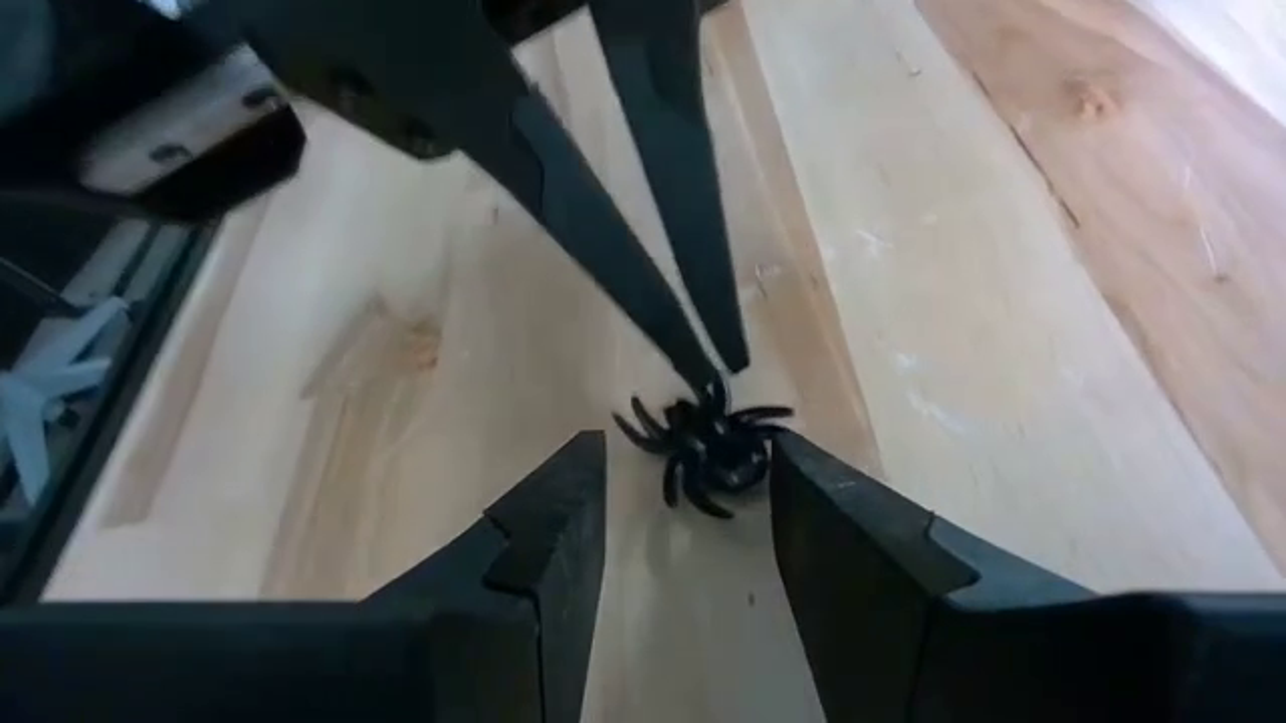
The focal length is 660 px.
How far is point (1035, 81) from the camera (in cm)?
14.6
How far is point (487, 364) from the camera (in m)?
0.15
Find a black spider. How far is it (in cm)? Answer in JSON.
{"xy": [712, 442], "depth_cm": 11.4}
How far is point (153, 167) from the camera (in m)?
0.11
